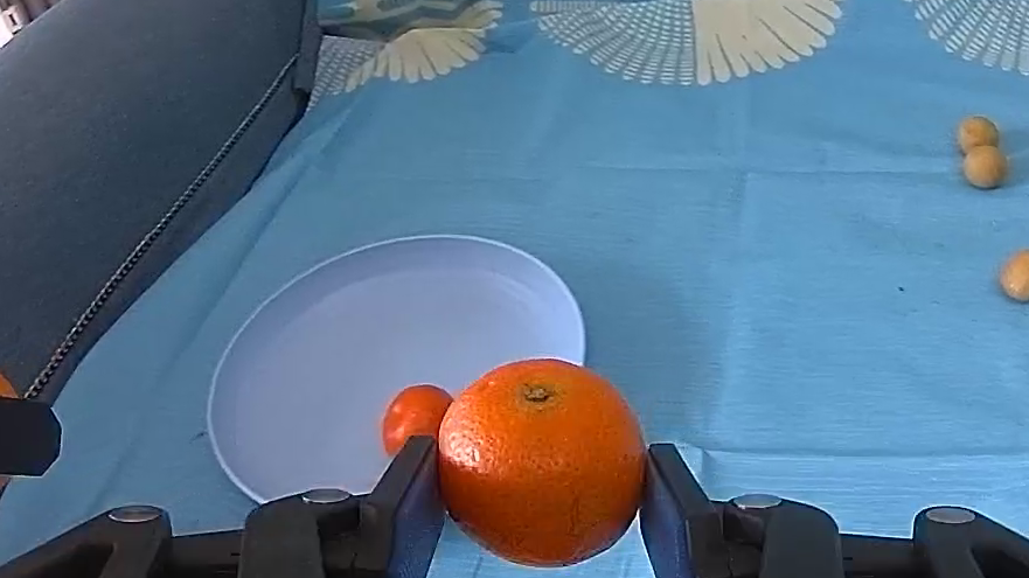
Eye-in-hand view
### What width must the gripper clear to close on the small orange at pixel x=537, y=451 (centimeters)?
3.1

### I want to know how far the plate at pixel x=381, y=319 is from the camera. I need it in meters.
0.480

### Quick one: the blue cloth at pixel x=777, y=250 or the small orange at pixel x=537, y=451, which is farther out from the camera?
blue cloth

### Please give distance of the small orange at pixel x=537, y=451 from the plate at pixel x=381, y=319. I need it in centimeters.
36.4

